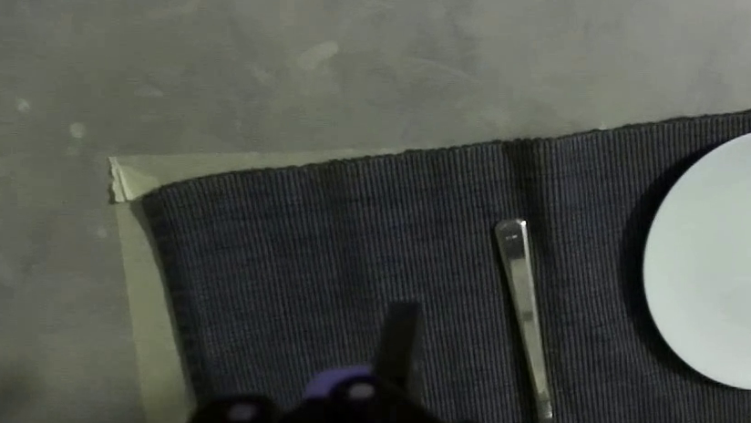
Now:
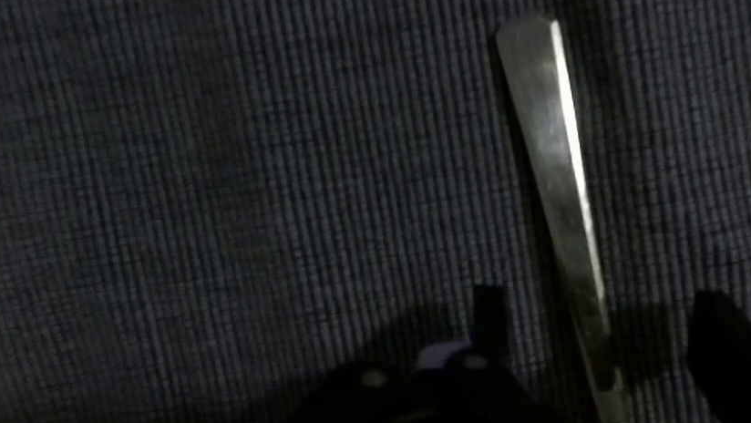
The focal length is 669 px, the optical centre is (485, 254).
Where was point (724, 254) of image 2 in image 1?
[600, 336]
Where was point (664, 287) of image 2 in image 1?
[572, 350]
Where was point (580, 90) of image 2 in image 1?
[534, 255]
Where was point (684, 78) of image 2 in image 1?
[585, 253]
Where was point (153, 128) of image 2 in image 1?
[315, 265]
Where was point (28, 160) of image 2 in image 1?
[246, 280]
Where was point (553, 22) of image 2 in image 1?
[523, 222]
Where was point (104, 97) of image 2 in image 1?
[290, 249]
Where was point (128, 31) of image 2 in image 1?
[305, 217]
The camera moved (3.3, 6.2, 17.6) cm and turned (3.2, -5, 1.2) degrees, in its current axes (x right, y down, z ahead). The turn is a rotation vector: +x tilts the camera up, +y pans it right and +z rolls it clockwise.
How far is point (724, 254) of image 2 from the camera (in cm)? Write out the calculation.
Match in image 1: (600, 336)
Lens distortion: small
Without the rotation = (600, 336) rotated by (-3.2, 5, -1.2) degrees = (665, 373)
Disparity in y = 373 - 254 = 119 px
Pixels from centre = 373 - 254 = 119 px
Depth = (focal length * move down - pixels from centre * move ahead) / disparity = (669 * 6.2 - 119 * 17.6) / 119 = (4147.8 - 2094.4) / 119 = 2053.4 / 119 = 17.3 cm
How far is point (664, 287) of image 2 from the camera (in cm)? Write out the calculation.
Match in image 1: (572, 350)
Lens distortion: small
Without the rotation = (572, 350) rotated by (-3.2, 5, -1.2) degrees = (636, 388)
Disparity in y = 388 - 287 = 101 px
Pixels from centre = 388 - 254 = 134 px
Depth = (focal length * move down - pixels from centre * move ahead) / disparity = (669 * 6.2 - 134 * 17.6) / 101 = (4147.8 - 2358.4) / 101 = 1789.4 / 101 = 17.7 cm
